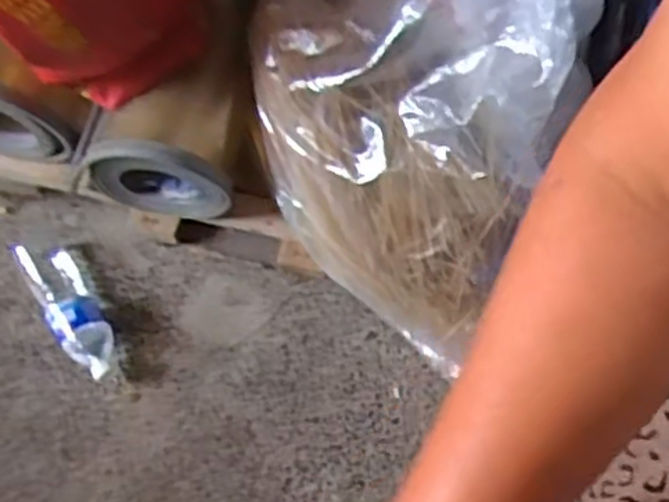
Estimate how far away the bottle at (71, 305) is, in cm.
112.8
